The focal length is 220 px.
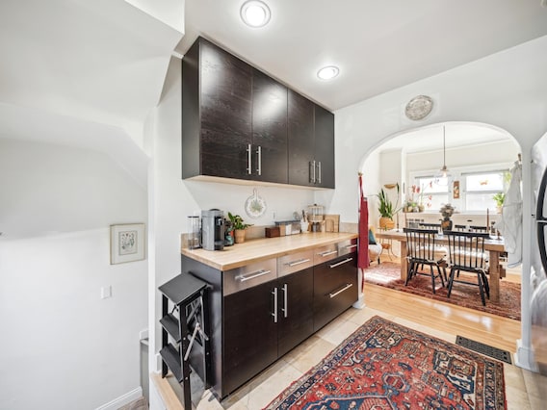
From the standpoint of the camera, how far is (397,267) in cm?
441

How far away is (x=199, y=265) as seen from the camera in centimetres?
156

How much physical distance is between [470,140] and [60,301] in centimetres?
708

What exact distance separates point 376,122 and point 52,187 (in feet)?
10.8

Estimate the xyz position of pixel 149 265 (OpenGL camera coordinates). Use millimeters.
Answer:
(-993, -488, -1758)

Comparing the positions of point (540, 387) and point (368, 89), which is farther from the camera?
point (368, 89)

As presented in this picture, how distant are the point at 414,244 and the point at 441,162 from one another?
306cm

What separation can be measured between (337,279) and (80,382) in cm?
265

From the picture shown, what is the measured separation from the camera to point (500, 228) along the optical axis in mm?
1977

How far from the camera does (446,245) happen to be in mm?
3376

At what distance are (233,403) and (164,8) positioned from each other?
7.75 feet

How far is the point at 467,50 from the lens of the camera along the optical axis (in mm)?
1751

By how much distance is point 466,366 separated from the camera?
1.66 meters

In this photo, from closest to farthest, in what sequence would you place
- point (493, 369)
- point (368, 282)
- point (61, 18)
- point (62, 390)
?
point (61, 18) < point (493, 369) < point (62, 390) < point (368, 282)

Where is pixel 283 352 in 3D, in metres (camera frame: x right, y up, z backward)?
(0.09, -1.18, -1.72)

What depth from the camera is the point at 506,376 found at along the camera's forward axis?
156 cm

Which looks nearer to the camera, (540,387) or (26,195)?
(540,387)

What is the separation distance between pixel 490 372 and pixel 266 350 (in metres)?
1.70

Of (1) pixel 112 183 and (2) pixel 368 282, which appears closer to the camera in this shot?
(1) pixel 112 183

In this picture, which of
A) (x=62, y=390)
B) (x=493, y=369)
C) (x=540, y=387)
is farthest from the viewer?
(x=62, y=390)

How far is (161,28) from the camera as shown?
1.18m

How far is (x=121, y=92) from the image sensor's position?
57.0 inches

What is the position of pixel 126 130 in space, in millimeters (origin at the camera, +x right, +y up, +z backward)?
(-1068, 543, -1595)
